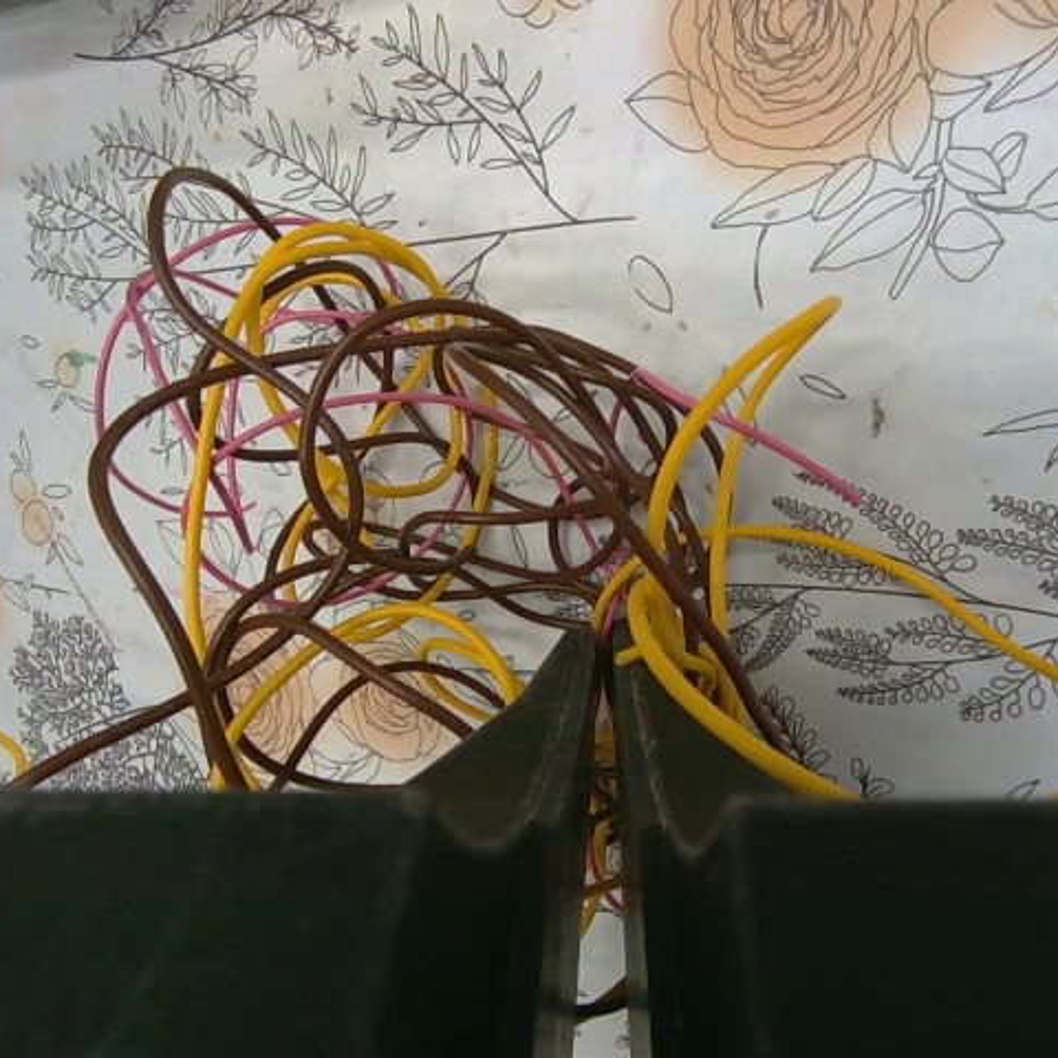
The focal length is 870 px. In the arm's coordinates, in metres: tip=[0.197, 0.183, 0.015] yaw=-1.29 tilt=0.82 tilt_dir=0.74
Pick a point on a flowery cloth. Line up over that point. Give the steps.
Flowery cloth: at (1050, 199)
Where the gripper would land: (605, 649)
Offset right in the image ~ 0.065 m
Offset up in the image ~ 0.070 m
Image right, in the arm's axes = (cos(yaw), sin(yaw)) = (cos(-1.29), sin(-1.29)) = (0.277, -0.961)
Image up, in the arm's axes = (-sin(yaw), cos(yaw)) = (0.961, 0.277)
Move = offset right * image right + offset up * image up = 0.065 * (0.277, -0.961) + 0.070 * (0.961, 0.277) = (0.085, -0.043) m
Target = tip + move = (0.197, 0.183) + (0.085, -0.043) = (0.282, 0.140) m
Distance to move = sqrt(0.085**2 + (-0.043)**2) = 0.095 m
Lined up before the move (within 0.02 m)? 0.095 >= 0.02, so no
